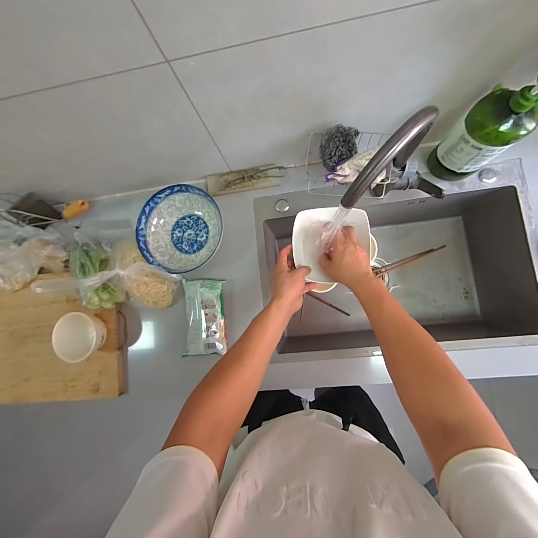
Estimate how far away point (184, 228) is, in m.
0.655
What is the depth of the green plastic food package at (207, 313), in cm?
67.0
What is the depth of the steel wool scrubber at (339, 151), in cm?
55.5
